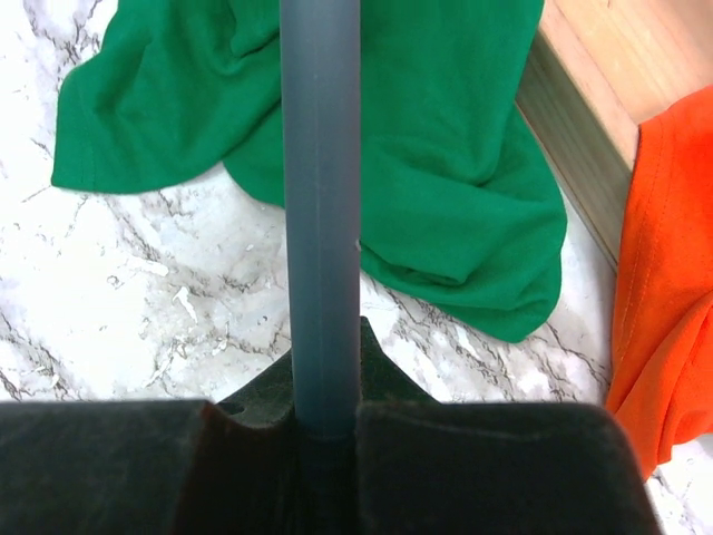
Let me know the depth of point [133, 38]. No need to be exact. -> 0.22 meters from the camera.
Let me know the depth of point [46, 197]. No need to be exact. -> 0.24 meters from the camera.
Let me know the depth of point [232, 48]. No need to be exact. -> 0.23 meters from the camera.
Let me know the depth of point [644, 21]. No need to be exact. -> 0.28 meters from the camera.
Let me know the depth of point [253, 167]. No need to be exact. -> 0.24 meters from the camera.
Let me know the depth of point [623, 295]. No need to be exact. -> 0.23 meters from the camera.
